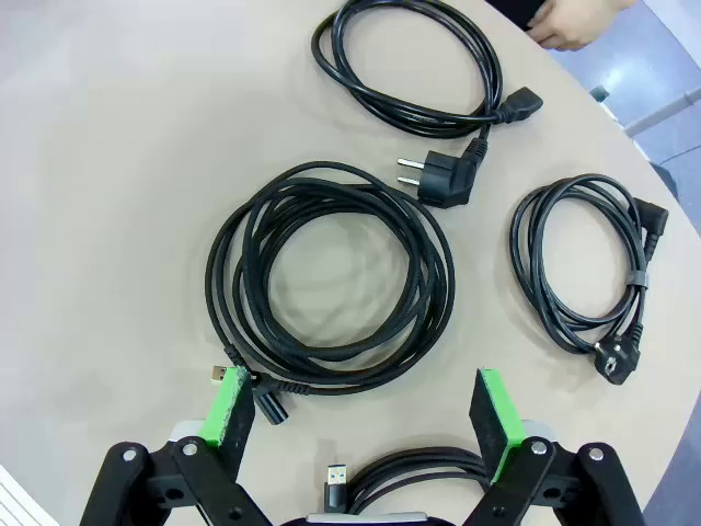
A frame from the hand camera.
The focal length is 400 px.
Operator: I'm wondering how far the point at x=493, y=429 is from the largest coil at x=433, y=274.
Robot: 5.8 inches.
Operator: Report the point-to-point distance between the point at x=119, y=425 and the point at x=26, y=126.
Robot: 9.6 inches.
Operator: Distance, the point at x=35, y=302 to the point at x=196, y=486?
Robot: 9.2 inches.
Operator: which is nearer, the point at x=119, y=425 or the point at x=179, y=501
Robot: The point at x=179, y=501.
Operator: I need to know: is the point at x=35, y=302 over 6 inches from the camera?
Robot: Yes.
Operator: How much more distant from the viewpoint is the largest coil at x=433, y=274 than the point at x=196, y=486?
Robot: 6.7 inches.
